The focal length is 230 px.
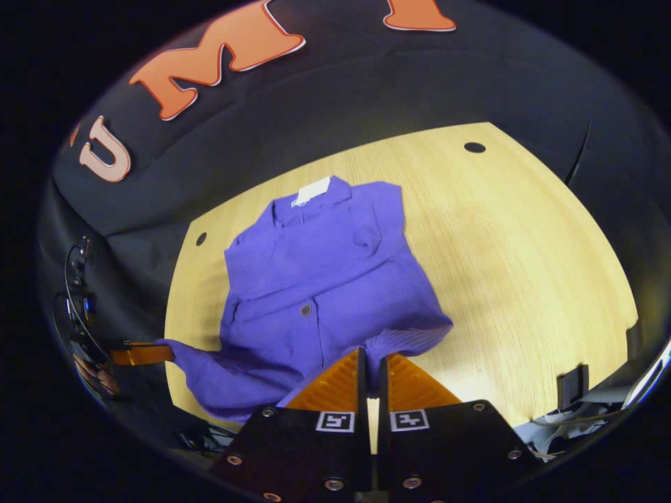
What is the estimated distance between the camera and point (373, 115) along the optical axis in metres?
0.46

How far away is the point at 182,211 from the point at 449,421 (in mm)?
911

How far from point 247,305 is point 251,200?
385mm

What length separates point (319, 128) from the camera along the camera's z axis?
1.600ft

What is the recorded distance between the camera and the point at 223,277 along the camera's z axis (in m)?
0.49

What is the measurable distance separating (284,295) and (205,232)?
485mm

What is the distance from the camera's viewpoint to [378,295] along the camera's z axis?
0.32 metres

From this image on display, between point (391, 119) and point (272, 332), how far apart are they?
0.61 meters

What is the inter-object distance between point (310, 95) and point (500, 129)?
542 mm

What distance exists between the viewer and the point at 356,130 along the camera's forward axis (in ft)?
1.67

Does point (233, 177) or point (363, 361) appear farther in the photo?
point (233, 177)

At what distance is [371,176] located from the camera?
0.49m

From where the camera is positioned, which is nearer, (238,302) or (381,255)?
(381,255)

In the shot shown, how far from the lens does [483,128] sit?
0.46 metres

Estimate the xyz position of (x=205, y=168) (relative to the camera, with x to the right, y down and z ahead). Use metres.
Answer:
(-0.379, -0.270, 0.526)

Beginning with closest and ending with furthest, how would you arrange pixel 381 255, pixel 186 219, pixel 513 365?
pixel 513 365 → pixel 381 255 → pixel 186 219

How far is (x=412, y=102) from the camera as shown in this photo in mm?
414

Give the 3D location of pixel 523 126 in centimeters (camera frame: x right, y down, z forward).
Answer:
(56.0, -45.9, 40.0)

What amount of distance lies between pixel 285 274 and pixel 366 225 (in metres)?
0.17

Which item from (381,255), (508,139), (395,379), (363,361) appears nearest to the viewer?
(395,379)

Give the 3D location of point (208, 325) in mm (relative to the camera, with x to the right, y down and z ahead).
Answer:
(-300, 186, 436)

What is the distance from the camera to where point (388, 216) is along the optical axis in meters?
0.39

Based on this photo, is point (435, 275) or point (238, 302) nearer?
point (435, 275)
